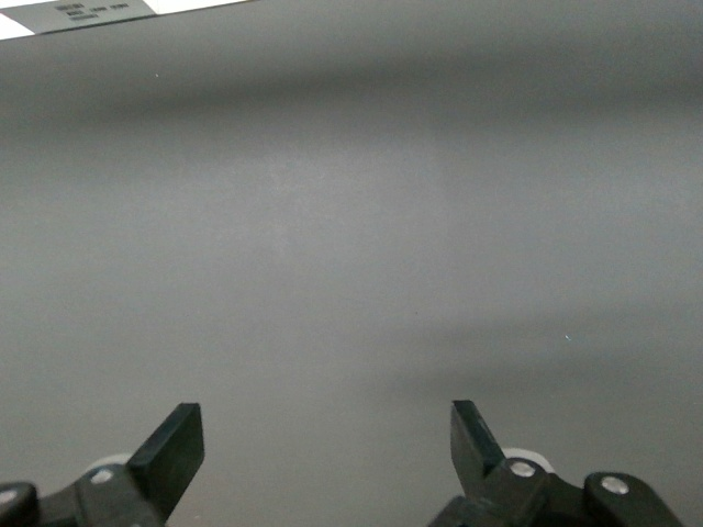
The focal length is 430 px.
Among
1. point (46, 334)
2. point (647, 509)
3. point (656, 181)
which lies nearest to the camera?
point (647, 509)

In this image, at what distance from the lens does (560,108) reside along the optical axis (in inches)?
20.40

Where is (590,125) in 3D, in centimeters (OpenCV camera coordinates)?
(28.8, -17.5, 51.7)

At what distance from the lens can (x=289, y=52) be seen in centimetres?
53.8

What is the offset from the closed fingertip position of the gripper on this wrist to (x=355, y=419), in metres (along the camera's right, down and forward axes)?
(0.011, 0.137, 0.392)

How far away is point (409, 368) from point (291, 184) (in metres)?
0.280

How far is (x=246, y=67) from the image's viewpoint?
21.35 inches

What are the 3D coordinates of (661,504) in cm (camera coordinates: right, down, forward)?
(6.6, 5.1, 9.1)

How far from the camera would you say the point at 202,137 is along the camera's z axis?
0.551m

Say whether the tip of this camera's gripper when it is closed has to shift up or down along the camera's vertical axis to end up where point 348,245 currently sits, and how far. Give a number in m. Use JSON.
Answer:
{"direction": "up", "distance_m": 0.091}

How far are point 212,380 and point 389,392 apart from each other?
0.236 m

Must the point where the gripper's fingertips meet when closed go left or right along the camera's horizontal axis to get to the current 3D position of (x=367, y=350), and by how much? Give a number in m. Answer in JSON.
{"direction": "right", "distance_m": 0.026}

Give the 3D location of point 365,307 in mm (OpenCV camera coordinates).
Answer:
(13, 51, 548)

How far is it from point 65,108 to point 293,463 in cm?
56.4

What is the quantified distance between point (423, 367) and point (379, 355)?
0.058m

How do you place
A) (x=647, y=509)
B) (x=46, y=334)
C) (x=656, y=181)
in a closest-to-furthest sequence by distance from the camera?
(x=647, y=509), (x=656, y=181), (x=46, y=334)

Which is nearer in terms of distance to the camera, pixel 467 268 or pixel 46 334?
pixel 467 268

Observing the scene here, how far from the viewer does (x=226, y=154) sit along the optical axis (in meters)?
0.550

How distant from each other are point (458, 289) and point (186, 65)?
1.491ft

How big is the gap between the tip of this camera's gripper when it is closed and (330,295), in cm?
38.8

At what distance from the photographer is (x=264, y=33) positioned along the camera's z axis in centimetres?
53.9

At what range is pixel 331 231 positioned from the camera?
0.546 metres

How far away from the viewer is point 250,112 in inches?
21.45

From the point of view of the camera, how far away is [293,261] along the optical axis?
551 millimetres

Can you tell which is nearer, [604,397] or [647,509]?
[647,509]

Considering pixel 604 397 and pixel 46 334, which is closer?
pixel 604 397

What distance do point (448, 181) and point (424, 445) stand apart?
0.340 metres
